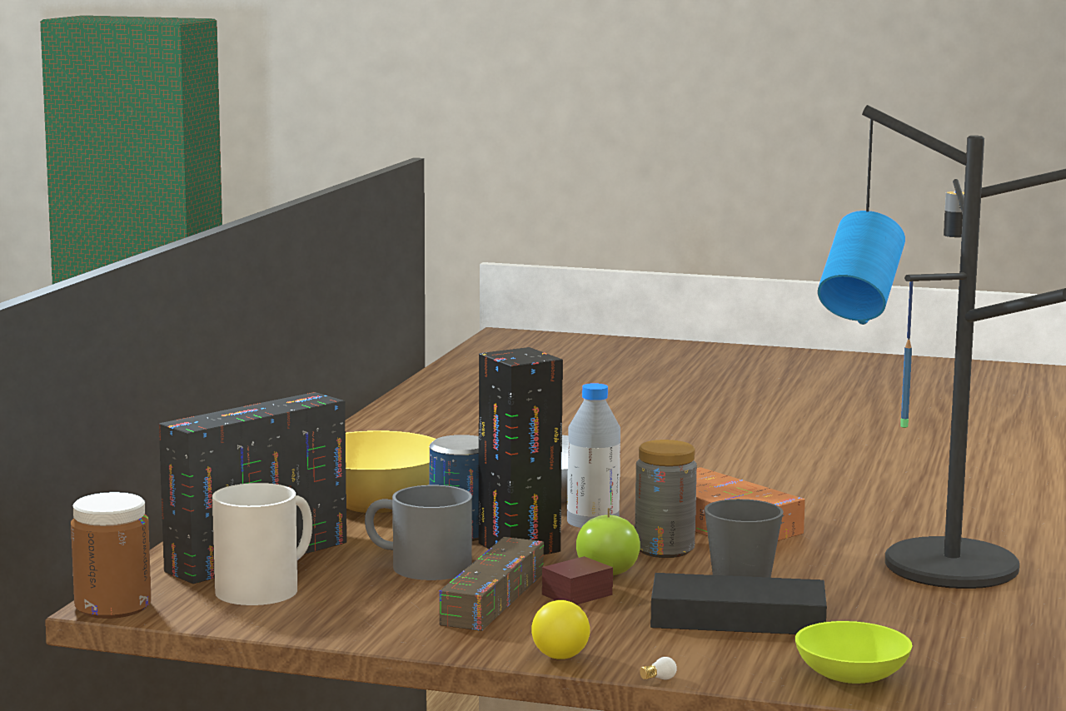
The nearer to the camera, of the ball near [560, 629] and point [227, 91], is the ball near [560, 629].
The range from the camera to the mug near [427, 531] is 215 cm.
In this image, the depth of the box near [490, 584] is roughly 204 cm.
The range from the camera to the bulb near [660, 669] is 188 cm.
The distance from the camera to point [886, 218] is 217 cm.
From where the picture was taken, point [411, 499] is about 222 cm away.
